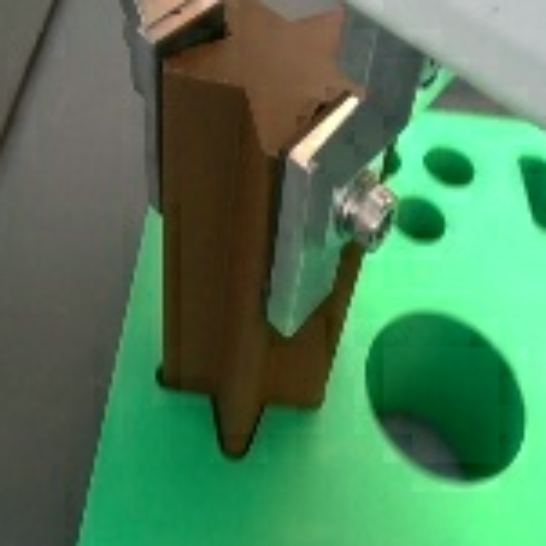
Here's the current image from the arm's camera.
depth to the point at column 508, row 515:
17.3 cm.
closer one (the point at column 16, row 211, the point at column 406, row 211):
The point at column 406, row 211.
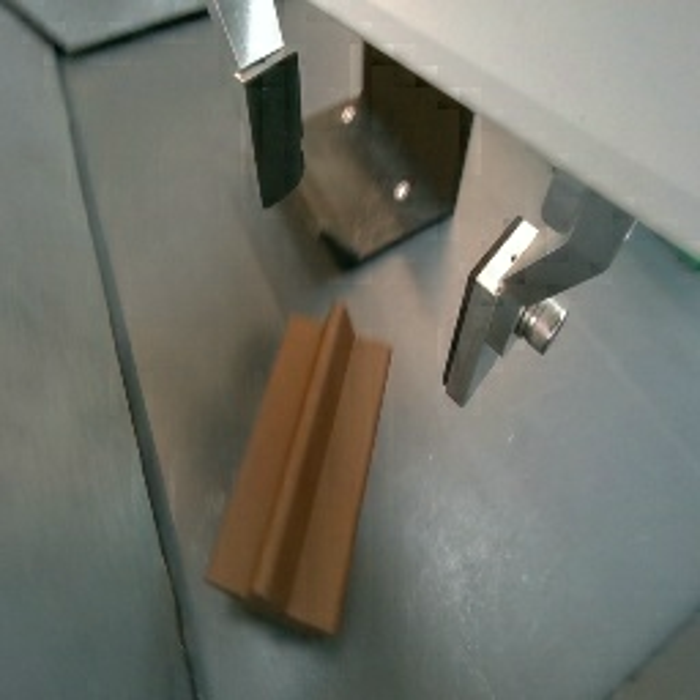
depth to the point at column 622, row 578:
19.4 cm.
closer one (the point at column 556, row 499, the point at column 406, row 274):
The point at column 556, row 499.
